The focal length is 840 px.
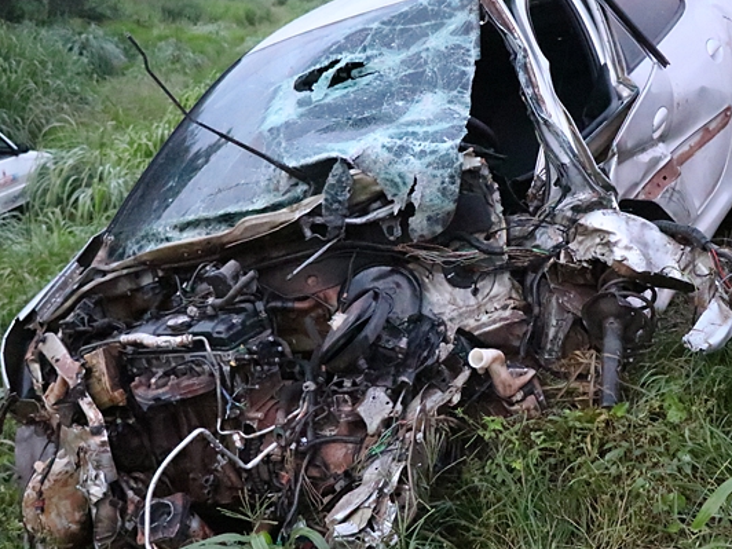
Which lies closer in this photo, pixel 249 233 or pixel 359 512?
pixel 359 512

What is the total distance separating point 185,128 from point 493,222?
1.55 meters

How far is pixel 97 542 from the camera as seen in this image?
240 centimetres

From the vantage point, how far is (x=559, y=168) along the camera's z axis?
279 cm

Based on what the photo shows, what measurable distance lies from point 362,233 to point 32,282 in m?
2.93

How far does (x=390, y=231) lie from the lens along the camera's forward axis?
8.81 ft

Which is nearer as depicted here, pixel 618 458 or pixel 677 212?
pixel 618 458

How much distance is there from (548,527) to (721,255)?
114 cm

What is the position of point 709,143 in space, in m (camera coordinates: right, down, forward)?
(1.53, -0.58, 3.65)

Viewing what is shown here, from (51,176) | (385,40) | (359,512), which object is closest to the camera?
(359,512)

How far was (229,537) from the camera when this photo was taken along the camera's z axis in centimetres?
229

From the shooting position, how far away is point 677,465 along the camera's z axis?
246 centimetres

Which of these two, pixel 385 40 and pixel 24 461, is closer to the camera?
pixel 24 461

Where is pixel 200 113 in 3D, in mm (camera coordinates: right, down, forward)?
(-716, -697, 3662)

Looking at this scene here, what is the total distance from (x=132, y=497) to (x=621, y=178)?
78.4 inches

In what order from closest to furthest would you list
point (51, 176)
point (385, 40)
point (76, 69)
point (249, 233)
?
point (249, 233) < point (385, 40) < point (51, 176) < point (76, 69)

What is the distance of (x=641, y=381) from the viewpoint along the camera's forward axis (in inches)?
110

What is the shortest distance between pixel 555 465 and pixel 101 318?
1.53m

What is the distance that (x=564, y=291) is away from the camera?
2.70 meters

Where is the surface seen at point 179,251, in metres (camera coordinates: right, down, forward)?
(-0.61, -0.08, 2.75)

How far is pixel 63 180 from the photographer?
7.32 meters

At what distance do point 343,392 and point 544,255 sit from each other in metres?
0.78

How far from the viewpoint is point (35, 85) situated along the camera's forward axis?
10130mm
